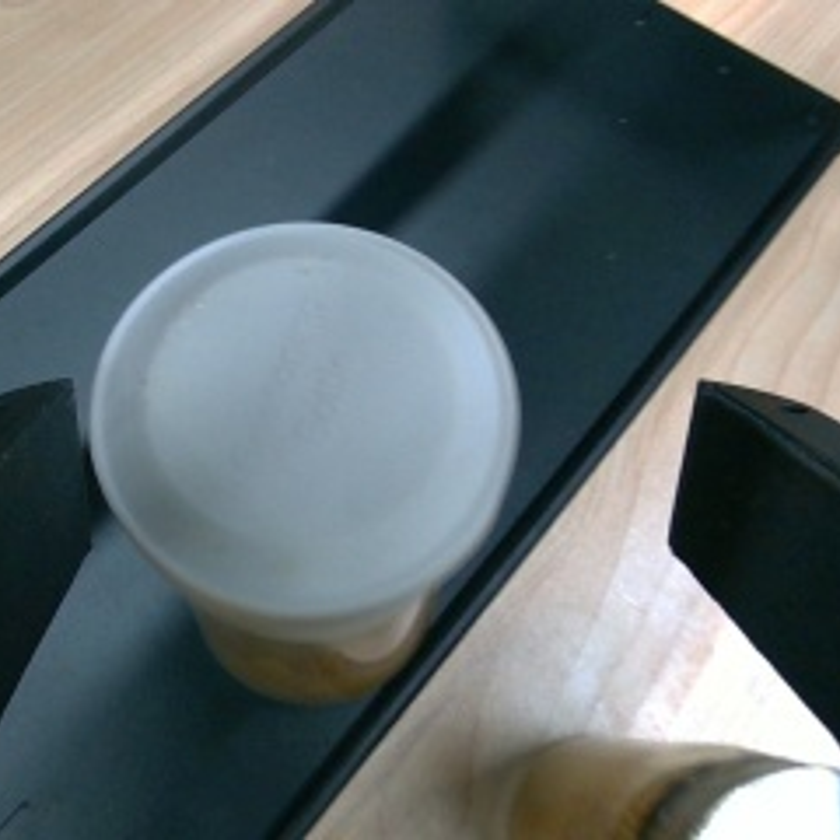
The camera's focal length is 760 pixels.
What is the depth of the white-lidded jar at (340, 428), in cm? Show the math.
Real span ≈ 6.4 cm
Edges: (153, 563), (492, 320)
Apparent span = sqrt((492 - 153)^2 + (563 - 320)^2) = 417 px
Distance = focal length * real span / apparent span = 760 * 6.4 / 417 = 11.7 cm
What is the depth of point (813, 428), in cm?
8.4
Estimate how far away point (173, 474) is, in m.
0.112
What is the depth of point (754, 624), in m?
0.088
